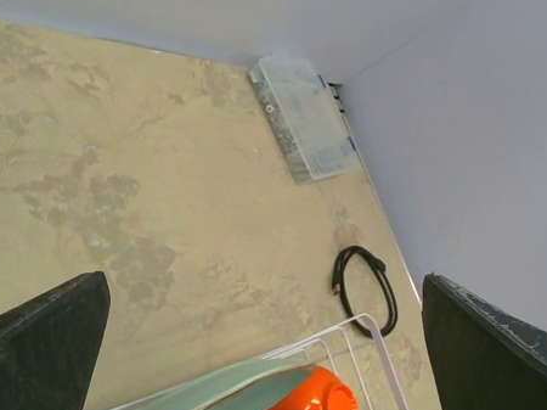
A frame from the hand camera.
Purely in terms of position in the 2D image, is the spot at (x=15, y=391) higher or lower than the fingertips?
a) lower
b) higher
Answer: a)
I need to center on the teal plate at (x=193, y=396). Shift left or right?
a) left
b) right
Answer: a)
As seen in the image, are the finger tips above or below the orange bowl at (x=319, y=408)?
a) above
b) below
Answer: a)
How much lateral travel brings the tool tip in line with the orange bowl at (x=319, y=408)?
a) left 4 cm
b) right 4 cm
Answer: b)
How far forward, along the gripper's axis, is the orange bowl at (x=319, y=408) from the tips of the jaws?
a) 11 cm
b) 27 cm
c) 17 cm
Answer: a)
